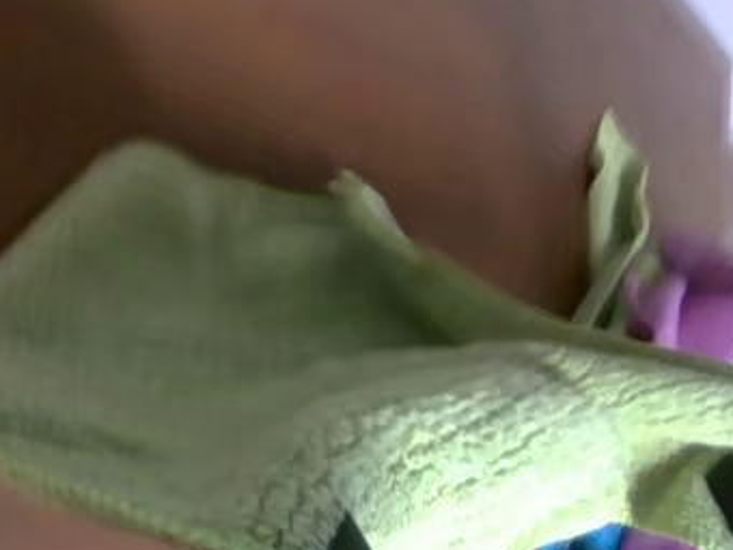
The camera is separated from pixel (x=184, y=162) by 10.6 inches.
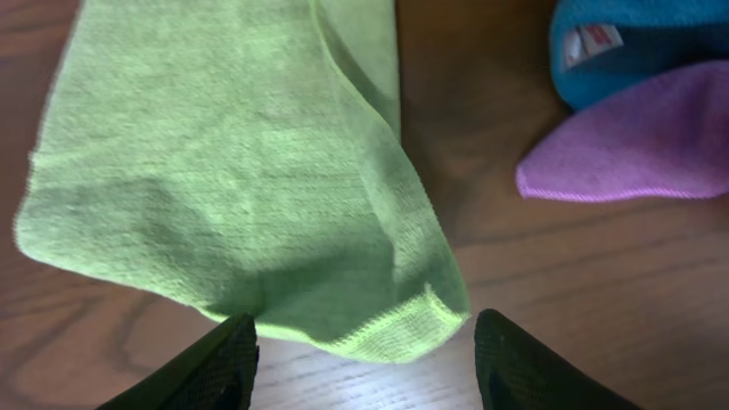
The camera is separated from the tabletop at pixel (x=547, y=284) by 8.4 inches.
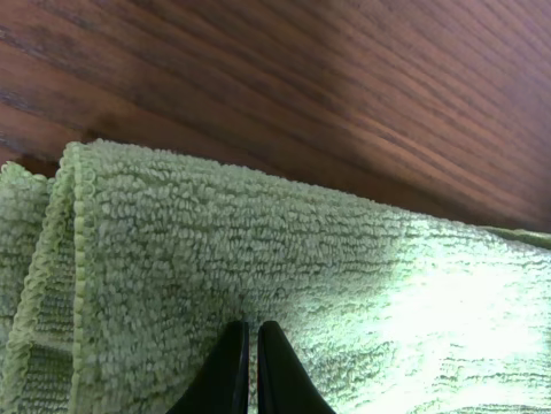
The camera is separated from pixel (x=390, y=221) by 4.7 inches.
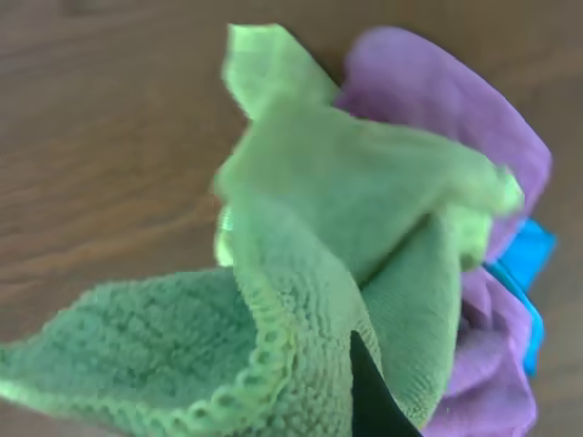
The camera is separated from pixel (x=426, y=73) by 11.3 inches.
